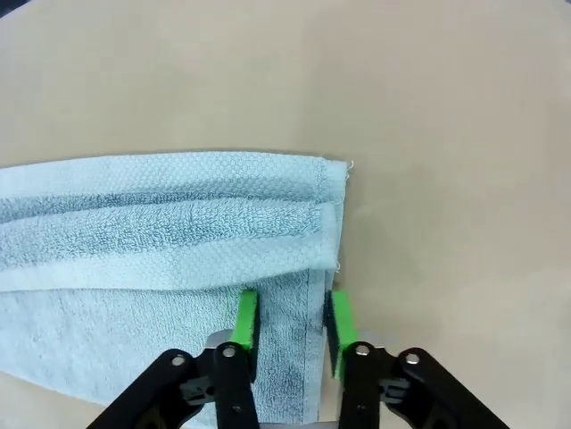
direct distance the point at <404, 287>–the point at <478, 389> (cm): 11.4
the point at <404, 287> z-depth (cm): 15.5
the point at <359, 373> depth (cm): 9.0
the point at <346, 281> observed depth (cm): 15.6
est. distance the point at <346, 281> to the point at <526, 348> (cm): 14.7
